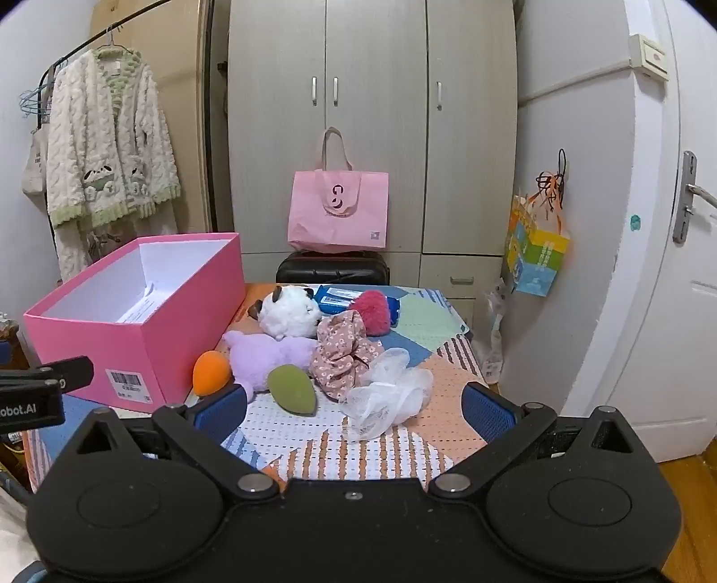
The range from the camera to the spot at pixel (222, 361) is 33.8 centimeters.
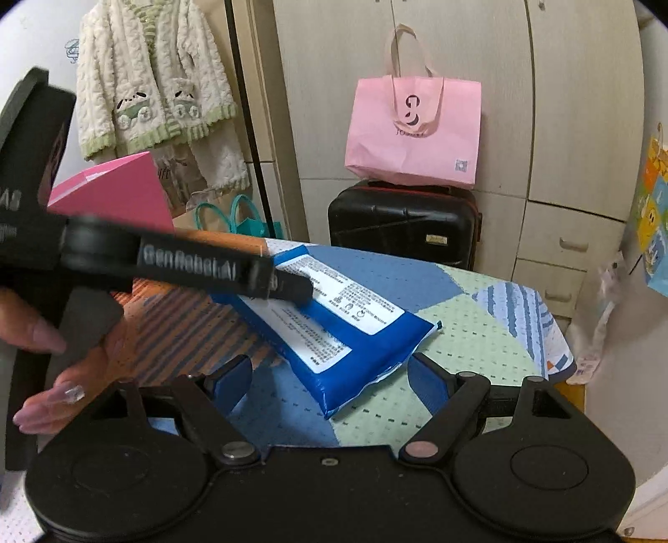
The range from the camera to the spot at pixel (80, 166) is 105.2 centimeters.
